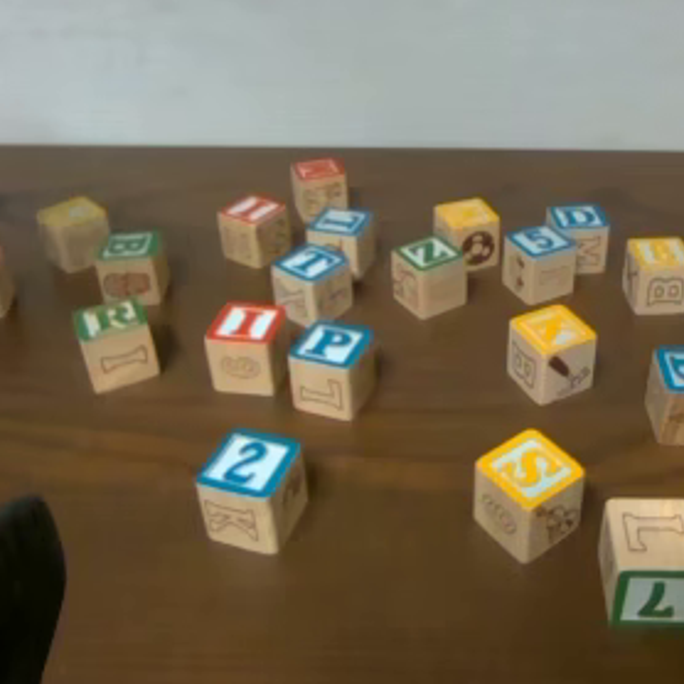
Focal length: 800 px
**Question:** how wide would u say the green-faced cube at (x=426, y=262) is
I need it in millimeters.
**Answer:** 40 millimeters

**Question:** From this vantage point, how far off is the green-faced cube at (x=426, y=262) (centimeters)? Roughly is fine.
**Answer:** 41 centimeters

